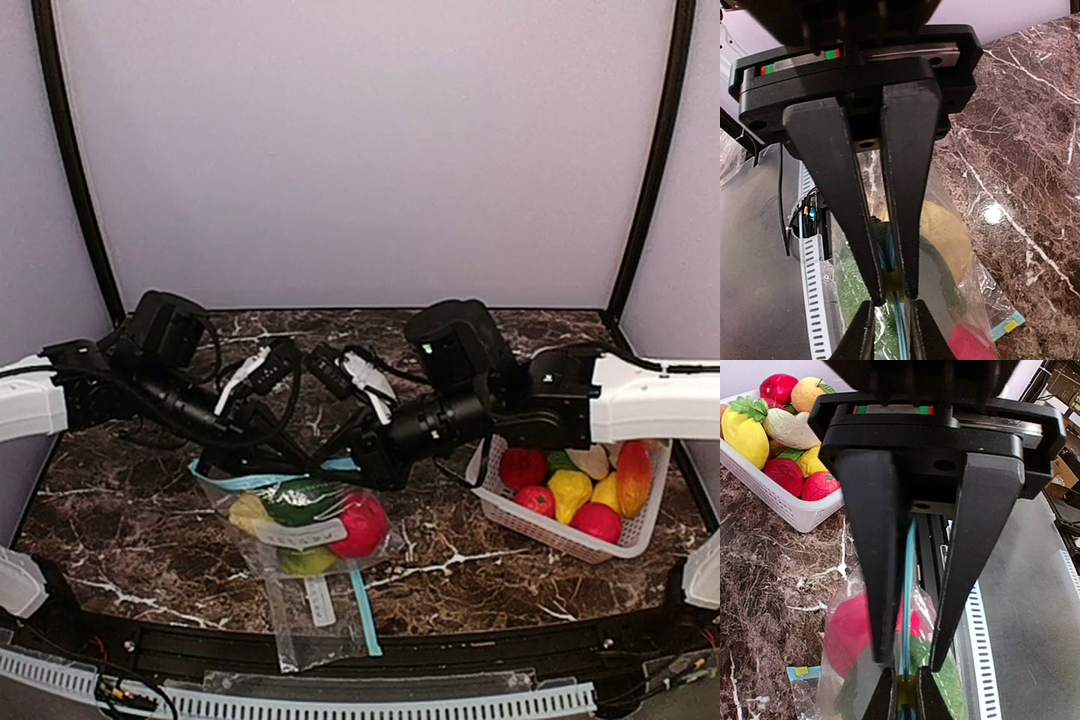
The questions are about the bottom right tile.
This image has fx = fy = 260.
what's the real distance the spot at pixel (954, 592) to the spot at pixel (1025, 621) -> 42.8 cm
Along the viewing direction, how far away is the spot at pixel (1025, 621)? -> 42.6 cm
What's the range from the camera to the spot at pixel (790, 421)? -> 35.2 cm
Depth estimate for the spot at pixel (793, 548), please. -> 36.0 cm
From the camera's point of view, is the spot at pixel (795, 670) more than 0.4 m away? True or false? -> False
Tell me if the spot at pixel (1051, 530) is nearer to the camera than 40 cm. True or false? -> False
